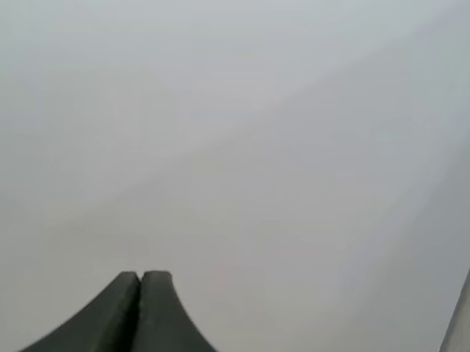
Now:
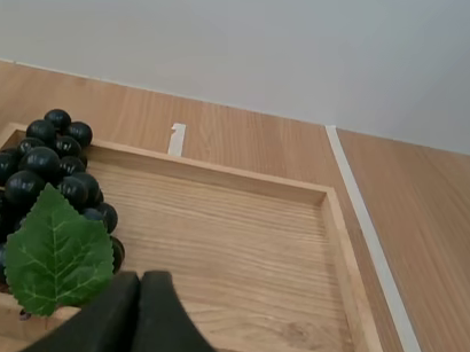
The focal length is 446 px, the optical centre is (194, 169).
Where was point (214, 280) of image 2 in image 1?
out of view
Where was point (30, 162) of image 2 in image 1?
out of view
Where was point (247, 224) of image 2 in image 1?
out of view
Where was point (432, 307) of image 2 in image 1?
out of view
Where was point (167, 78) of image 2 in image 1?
out of view
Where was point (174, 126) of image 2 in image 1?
out of view
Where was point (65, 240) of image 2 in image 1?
out of view
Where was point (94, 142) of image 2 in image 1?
out of view
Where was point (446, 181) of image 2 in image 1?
out of view
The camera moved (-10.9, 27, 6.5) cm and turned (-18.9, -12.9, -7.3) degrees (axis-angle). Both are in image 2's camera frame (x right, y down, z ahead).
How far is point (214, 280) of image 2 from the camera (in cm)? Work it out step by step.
Same point in image 1: out of view, so can't triangulate
Estimated depth ≈ 27.8 cm
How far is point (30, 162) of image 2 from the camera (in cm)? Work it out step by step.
Same point in image 1: out of view, so can't triangulate
Estimated depth ≈ 25.0 cm
